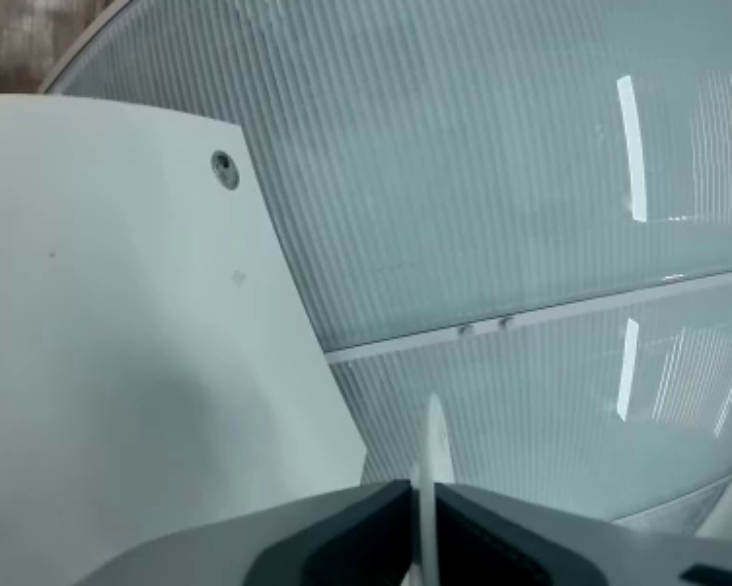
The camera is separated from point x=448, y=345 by 69.3 cm.
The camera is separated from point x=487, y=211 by 59.5 cm.
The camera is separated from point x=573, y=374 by 65.3 cm.
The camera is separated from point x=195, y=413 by 30.9 cm.
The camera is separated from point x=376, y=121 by 58.6 cm.
